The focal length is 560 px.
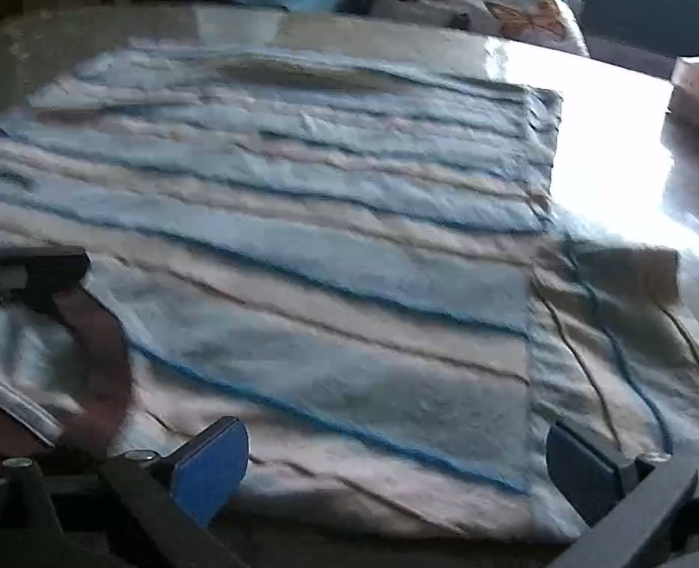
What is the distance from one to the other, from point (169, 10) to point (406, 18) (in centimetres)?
94.9

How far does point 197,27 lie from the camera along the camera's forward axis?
59.9 centimetres

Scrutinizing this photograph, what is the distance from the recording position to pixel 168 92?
425 millimetres

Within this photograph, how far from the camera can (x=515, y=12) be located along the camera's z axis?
1.422 meters

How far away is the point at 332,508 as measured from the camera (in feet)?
0.529

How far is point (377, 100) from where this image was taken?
41.6 cm

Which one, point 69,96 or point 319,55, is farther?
point 319,55

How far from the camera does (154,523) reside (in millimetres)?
69

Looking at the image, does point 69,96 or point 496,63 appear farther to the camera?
point 496,63

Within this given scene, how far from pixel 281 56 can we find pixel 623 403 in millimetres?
421

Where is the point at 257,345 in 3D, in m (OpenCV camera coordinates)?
(-0.035, 0.023, 0.213)

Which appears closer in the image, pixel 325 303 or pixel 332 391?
pixel 332 391

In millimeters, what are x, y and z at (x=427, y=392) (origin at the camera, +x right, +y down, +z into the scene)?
(28, 39, 197)

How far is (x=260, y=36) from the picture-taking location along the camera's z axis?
56.3cm

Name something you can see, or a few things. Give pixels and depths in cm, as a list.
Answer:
- shirt (322, 235): 27.1 cm

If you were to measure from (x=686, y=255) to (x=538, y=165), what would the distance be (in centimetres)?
11.1

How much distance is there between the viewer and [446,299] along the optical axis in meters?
0.237

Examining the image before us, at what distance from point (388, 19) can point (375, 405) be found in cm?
152.1
